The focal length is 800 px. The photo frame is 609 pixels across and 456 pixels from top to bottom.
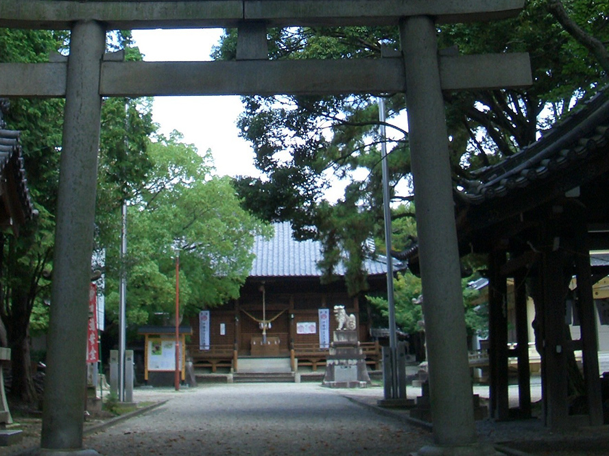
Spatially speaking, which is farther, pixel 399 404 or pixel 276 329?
pixel 276 329

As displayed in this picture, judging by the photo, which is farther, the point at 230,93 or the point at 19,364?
the point at 19,364

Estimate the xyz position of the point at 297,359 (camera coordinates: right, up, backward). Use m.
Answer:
(-0.38, -7.02, -43.15)

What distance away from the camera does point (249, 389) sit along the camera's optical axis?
111ft

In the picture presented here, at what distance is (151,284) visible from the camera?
31.7 metres

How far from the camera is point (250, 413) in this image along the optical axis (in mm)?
18289

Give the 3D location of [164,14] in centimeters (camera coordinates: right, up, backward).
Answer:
(-154, 236, -879)

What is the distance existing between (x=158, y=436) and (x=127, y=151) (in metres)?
6.93

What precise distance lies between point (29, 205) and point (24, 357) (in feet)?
19.4

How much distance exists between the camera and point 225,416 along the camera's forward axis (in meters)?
17.1

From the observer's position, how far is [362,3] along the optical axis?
887 centimetres

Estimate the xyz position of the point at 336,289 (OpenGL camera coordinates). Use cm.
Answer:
(170, -330, -4285)

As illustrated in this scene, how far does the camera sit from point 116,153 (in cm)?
1683

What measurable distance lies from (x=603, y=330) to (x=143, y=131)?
19.5 meters

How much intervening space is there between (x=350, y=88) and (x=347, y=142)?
930 centimetres

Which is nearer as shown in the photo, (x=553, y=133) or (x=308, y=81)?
(x=308, y=81)

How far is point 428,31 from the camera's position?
8922 mm

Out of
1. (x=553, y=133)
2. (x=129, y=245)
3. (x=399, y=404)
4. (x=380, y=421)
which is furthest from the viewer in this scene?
(x=129, y=245)

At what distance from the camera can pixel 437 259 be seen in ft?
27.9

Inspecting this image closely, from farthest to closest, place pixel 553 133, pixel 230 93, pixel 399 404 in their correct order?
pixel 399 404
pixel 553 133
pixel 230 93

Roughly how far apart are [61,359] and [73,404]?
478mm

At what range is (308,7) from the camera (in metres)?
8.83

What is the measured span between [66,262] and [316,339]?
35473 mm
